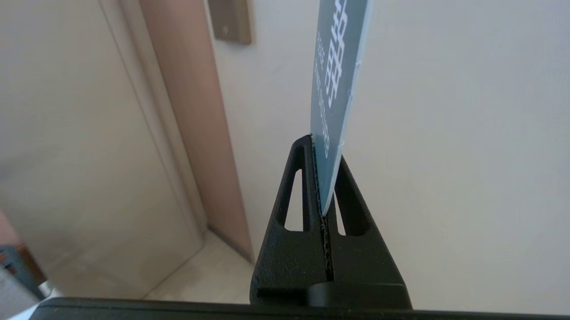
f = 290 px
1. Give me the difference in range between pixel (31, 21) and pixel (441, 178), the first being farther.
approx. 16.8 cm
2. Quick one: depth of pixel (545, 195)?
approx. 31.3 cm
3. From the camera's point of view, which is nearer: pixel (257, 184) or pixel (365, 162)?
pixel (365, 162)
